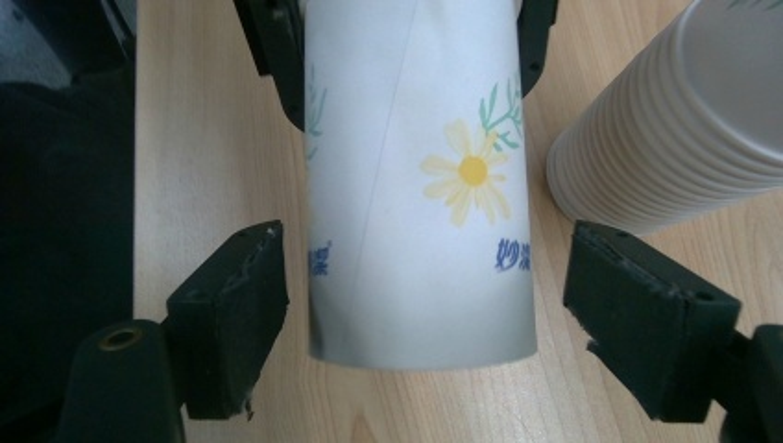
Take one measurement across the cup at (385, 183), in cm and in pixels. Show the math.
Real size ≈ 4.5 cm
Opposite edges: (308, 186), (526, 180)
Apparent size = √((526 − 308)² + (186 − 180)²) = 218 px
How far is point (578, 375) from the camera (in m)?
0.196
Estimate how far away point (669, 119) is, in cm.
13.7
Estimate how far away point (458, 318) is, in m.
0.078
